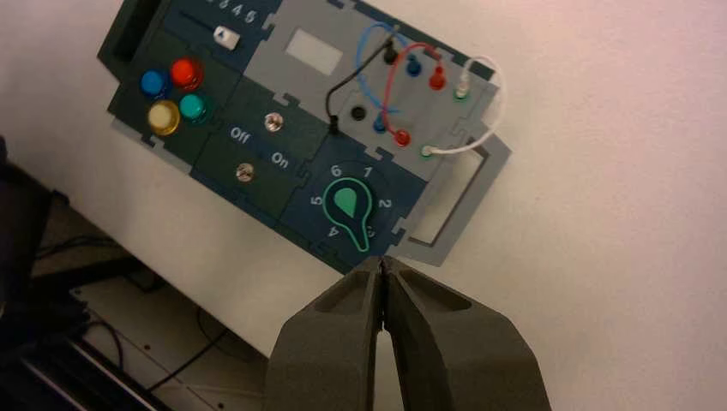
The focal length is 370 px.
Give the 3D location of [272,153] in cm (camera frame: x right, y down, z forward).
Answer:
(-8.5, -4.8, 34.5)

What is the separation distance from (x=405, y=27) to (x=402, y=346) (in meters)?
0.294

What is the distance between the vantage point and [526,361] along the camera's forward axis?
2.73 inches

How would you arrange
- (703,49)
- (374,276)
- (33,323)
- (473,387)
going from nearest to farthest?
(473,387) → (374,276) → (703,49) → (33,323)

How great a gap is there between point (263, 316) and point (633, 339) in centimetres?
39.5

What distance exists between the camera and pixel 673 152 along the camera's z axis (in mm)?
337

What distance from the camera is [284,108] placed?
13.47 inches

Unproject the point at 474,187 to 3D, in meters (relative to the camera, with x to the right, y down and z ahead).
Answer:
(0.098, -0.015, 0.318)

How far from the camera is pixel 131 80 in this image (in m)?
0.365

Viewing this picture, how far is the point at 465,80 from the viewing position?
0.313m

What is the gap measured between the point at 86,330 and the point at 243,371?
0.242 meters

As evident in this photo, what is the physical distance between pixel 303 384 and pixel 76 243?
712mm

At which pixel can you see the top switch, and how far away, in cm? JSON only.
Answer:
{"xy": [275, 123], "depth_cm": 34.3}

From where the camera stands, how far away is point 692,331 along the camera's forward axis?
0.348 metres

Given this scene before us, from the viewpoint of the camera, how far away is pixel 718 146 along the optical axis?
33.2cm

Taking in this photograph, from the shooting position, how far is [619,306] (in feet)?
1.173

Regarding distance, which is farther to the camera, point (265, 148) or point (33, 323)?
point (33, 323)
